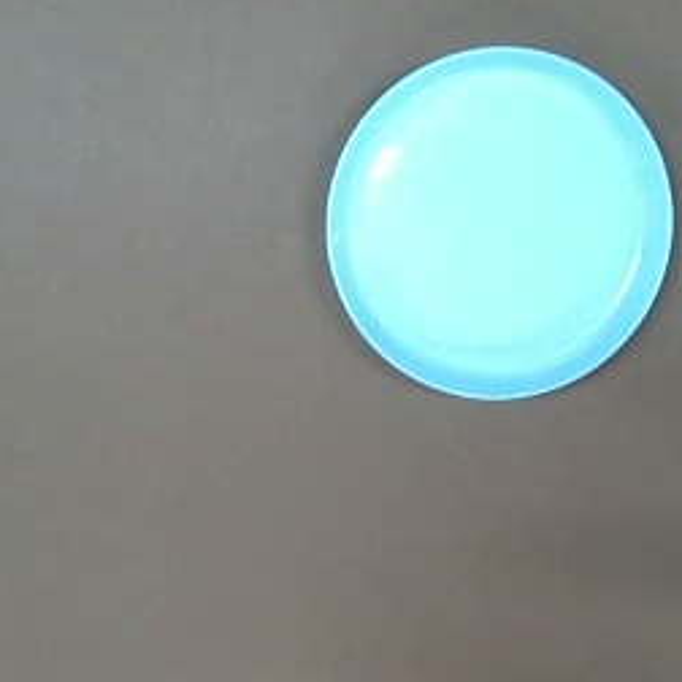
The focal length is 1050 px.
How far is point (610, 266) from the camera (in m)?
0.58
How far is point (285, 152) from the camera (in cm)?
58.1
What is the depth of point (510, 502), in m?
0.62
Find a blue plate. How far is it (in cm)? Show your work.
Position in the image: (499, 201)
Edges: (500, 47), (500, 399)
Size in pixels = 399 - 47 = 352 px
Real size ~ 18.6 cm
Distance = focal length * real size / size in pixels = 1050 * 18.6 / 352 = 55.5 cm
